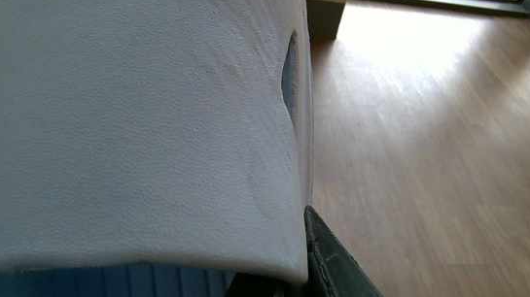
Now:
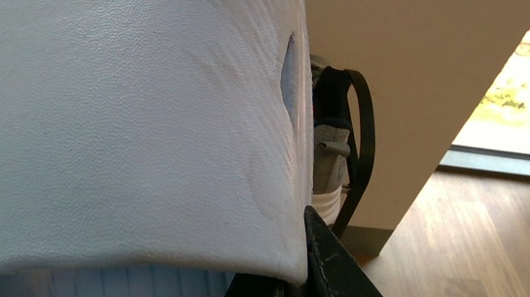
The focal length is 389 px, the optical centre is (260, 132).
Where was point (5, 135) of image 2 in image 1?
moved
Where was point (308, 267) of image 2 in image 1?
on the gripper
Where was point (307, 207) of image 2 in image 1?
on the gripper
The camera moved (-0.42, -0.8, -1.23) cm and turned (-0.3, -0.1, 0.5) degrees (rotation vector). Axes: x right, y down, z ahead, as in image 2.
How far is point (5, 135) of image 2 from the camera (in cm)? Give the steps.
Same point in image 1: it moved, so can't triangulate
Estimated depth ≈ 7.2 cm
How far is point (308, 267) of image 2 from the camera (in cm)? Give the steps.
Same point in image 1: it moves with the camera, so can't triangulate
Estimated depth ≈ 7.5 cm
